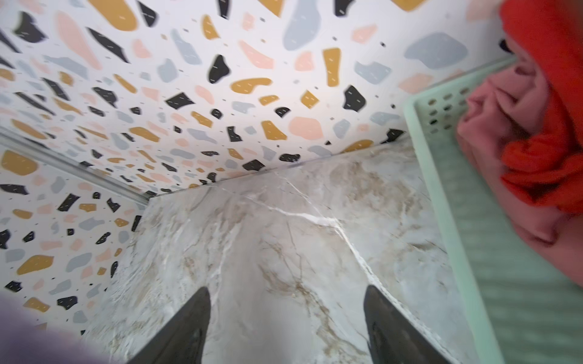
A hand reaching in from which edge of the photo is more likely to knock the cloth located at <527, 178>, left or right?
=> right
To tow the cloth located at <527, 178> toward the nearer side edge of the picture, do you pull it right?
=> yes
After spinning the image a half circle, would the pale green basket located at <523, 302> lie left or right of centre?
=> left
